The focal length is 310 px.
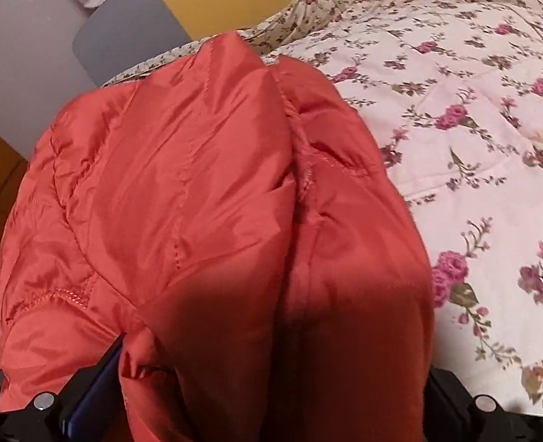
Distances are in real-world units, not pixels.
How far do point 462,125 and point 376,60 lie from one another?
0.400 feet

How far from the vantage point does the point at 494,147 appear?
0.139 meters

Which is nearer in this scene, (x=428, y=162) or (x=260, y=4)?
(x=428, y=162)

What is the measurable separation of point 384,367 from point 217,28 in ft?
3.085

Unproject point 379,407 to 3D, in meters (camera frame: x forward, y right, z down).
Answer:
(0.068, 0.030, 0.050)

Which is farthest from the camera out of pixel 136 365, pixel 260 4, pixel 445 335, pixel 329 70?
pixel 260 4

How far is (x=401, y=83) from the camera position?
0.683ft

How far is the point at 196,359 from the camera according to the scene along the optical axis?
0.245ft

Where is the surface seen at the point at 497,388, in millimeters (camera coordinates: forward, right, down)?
(77, 85, 58)

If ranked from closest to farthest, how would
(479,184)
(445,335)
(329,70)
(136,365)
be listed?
1. (136,365)
2. (445,335)
3. (479,184)
4. (329,70)

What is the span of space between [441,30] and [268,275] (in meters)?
0.314

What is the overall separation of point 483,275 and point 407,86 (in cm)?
15.9

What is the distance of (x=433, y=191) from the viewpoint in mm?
143

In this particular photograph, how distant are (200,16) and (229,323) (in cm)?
94.4

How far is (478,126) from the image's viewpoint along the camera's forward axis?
5.96 inches

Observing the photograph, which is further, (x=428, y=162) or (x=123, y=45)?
(x=123, y=45)

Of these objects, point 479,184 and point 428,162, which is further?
point 428,162

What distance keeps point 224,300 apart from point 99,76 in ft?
3.634

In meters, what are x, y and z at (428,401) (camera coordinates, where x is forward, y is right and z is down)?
(0.074, 0.050, 0.055)

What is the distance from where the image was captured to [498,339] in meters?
0.089

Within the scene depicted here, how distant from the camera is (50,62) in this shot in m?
1.019

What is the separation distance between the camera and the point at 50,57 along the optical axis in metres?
1.001

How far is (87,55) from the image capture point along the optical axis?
0.811 meters
